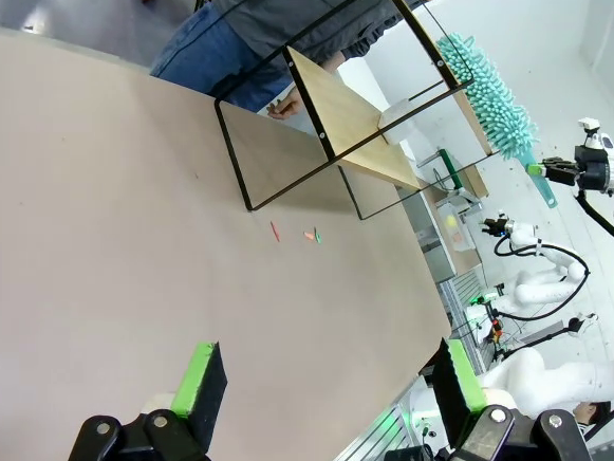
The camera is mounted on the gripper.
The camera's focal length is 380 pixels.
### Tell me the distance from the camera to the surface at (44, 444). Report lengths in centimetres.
21.6 centimetres.

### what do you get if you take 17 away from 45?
45 minus 17 is 28.

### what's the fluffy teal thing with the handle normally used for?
dusting or cleaning surfaces

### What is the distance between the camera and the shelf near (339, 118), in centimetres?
55.5 centimetres.

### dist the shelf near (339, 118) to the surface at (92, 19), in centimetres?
142.0 centimetres.

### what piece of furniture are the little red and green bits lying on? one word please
table

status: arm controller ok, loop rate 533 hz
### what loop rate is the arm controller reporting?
it's reporting a loop rate of 533 hz.

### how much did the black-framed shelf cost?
can't tell from the photo

